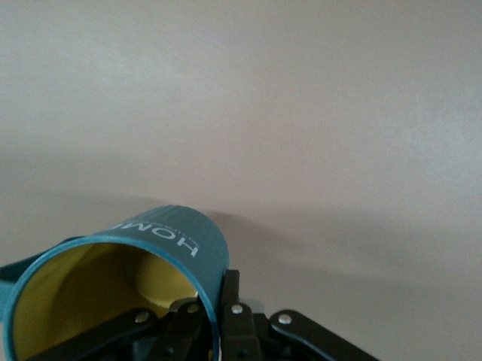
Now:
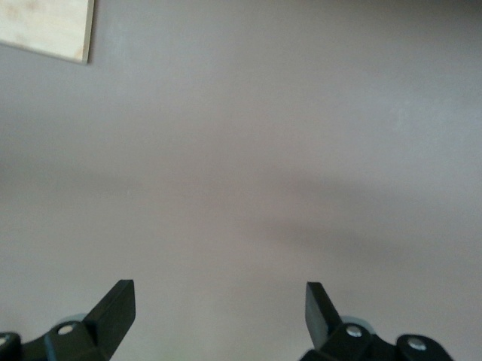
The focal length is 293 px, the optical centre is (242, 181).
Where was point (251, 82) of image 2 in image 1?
[321, 22]
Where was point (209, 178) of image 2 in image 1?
[229, 225]
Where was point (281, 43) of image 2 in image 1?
out of view
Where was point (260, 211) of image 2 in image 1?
[333, 294]
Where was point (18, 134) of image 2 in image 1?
out of view
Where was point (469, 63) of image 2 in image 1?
out of view
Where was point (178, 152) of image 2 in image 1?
[165, 170]
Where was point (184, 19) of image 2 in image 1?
out of view
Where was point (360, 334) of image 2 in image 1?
on the gripper
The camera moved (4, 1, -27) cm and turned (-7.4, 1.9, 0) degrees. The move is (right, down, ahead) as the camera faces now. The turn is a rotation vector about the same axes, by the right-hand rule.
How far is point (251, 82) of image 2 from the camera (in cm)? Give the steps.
In image 1: (321, 22)
Lens distortion: small
Corrected for the turn = (321, 22) rotated by (7.4, -1.9, 0) degrees = (317, -29)
Parallax in y = -29 - 82 = -111 px
Pixels from centre = -29 - 181 = -210 px
Depth = (focal length × move down - pixels from centre × move ahead) / parallax = (293 × 1 - (-210) × (-27)) / (-111) = (293 - 5670) / (-111) = -5377 / (-111) = 48.4 cm
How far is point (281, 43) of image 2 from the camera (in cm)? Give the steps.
In image 1: out of view, so can't triangulate
Estimated depth ≈ 46.6 cm
